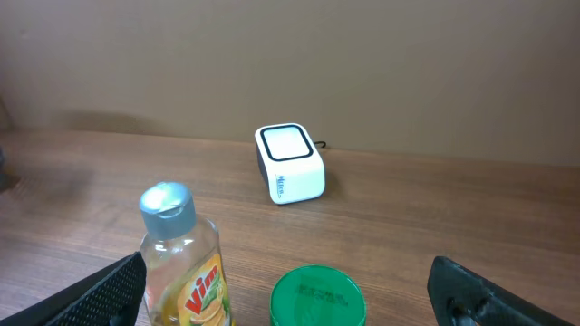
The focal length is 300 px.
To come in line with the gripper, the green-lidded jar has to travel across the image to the left.
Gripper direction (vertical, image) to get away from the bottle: up.
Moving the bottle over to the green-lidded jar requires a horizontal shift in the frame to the right.
